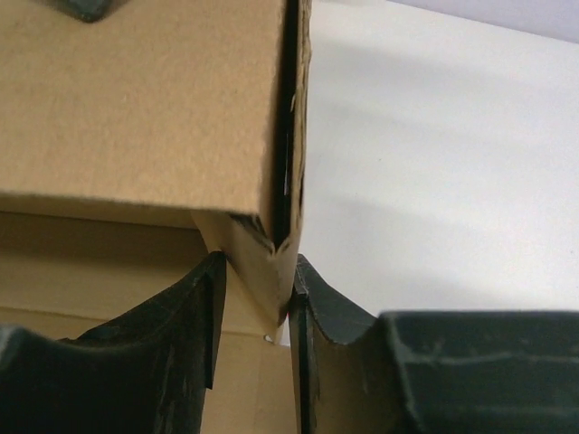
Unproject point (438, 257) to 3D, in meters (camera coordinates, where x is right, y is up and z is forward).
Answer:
(0.095, -0.026, 0.255)

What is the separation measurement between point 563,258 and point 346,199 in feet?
0.476

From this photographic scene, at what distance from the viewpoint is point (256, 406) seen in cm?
19.6

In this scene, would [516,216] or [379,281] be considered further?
[516,216]

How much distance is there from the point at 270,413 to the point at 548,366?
187 mm

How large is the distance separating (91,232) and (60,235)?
0.063 feet

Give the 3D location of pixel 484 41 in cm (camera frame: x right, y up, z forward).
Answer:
(19.8, 17.9, 40.5)

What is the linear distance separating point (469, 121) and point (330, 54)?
0.461 feet

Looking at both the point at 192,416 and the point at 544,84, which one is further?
the point at 544,84

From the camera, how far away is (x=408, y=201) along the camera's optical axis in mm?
280

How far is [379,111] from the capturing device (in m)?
0.333

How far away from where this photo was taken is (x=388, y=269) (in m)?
0.248

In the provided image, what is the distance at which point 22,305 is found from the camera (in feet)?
0.708

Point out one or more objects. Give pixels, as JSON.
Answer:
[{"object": "back wall", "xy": [79, 100]}]

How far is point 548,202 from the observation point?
289mm

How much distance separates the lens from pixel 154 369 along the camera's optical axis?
6.1 cm

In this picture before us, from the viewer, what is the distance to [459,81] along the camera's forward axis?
0.364 m

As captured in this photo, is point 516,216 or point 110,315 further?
point 516,216
